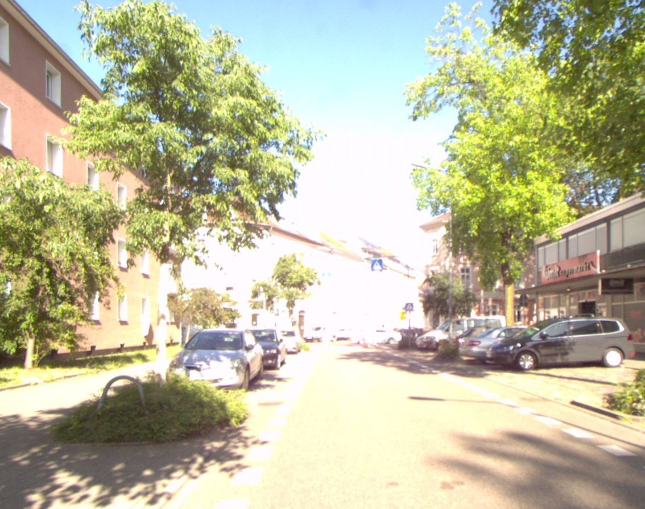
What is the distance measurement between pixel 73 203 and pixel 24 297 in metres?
7.22

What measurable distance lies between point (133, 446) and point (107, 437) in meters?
0.42

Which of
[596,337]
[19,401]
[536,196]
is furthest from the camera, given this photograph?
[536,196]

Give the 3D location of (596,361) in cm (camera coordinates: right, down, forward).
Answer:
(897, 350, 1627)

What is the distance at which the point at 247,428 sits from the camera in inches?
331

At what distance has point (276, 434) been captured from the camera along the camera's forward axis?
7688 mm

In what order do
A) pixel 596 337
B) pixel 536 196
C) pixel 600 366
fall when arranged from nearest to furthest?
pixel 596 337 < pixel 600 366 < pixel 536 196

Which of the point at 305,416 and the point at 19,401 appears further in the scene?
the point at 19,401

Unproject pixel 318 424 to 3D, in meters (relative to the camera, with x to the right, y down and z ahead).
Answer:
(-0.06, 2.86, 8.39)

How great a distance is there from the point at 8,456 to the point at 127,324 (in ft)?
70.8

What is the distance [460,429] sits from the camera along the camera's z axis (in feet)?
25.4

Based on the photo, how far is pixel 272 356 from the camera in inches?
681

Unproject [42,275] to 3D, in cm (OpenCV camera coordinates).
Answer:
(-736, 63, 1400)

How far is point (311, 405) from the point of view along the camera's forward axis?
1036 cm

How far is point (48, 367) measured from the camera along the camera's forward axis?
17040mm

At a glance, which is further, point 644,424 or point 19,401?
point 19,401

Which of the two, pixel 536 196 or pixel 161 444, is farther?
pixel 536 196

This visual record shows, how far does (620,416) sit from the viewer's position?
862 cm

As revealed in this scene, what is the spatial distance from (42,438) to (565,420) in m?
8.50

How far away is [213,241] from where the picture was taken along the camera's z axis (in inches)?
330

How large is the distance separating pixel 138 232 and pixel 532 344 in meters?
13.1

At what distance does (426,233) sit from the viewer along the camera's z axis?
55.4 metres

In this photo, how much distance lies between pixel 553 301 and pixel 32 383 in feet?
95.7
